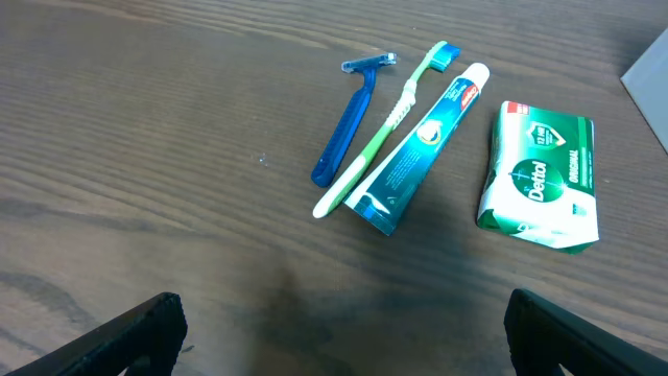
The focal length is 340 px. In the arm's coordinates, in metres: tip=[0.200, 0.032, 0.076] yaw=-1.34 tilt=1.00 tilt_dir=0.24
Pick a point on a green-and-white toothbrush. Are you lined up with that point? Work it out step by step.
Green-and-white toothbrush: at (444, 51)
Going straight down, the gripper lands at: (334, 347)
Error right in the picture: about 0.084 m
Error up in the picture: about 0.212 m
Picture right, in the arm's axes = (cos(yaw), sin(yaw)) = (cos(-1.34), sin(-1.34)) = (0.229, -0.973)
Picture up, in the arm's axes = (-sin(yaw), cos(yaw)) = (0.973, 0.229)
Move = error right * picture right + error up * picture up = 0.084 * (0.229, -0.973) + 0.212 * (0.973, 0.229) = (0.226, -0.033) m
New position = tip + move = (0.200, 0.032) + (0.226, -0.033) = (0.426, -0.001) m
Length of the move = sqrt(0.226^2 + (-0.033)^2) = 0.228 m
Lined up (within 0.02 m)? 0.228 >= 0.02, so no
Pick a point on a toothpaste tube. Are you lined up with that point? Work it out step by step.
Toothpaste tube: at (379, 198)
Going straight down, the gripper lands at: (334, 347)
Error right in the picture: about 0.025 m
Error up in the picture: about 0.077 m
Picture right, in the arm's axes = (cos(yaw), sin(yaw)) = (cos(-1.34), sin(-1.34)) = (0.229, -0.973)
Picture up, in the arm's axes = (-sin(yaw), cos(yaw)) = (0.973, 0.229)
Move = error right * picture right + error up * picture up = 0.025 * (0.229, -0.973) + 0.077 * (0.973, 0.229) = (0.081, -0.007) m
New position = tip + move = (0.200, 0.032) + (0.081, -0.007) = (0.281, 0.025) m
Length of the move = sqrt(0.081^2 + (-0.007)^2) = 0.081 m
Lined up (within 0.02 m)? 0.081 >= 0.02, so no
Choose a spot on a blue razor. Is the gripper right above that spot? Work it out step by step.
Blue razor: at (365, 66)
Going straight down, the gripper lands at: (334, 347)
Error right in the picture: about 0.022 m
Error up in the picture: about 0.202 m
Picture right, in the arm's axes = (cos(yaw), sin(yaw)) = (cos(-1.34), sin(-1.34)) = (0.229, -0.973)
Picture up, in the arm's axes = (-sin(yaw), cos(yaw)) = (0.973, 0.229)
Move = error right * picture right + error up * picture up = 0.022 * (0.229, -0.973) + 0.202 * (0.973, 0.229) = (0.202, 0.025) m
New position = tip + move = (0.200, 0.032) + (0.202, 0.025) = (0.402, 0.057) m
Length of the move = sqrt(0.202^2 + 0.025^2) = 0.204 m
Lined up (within 0.02 m)? 0.204 >= 0.02, so no
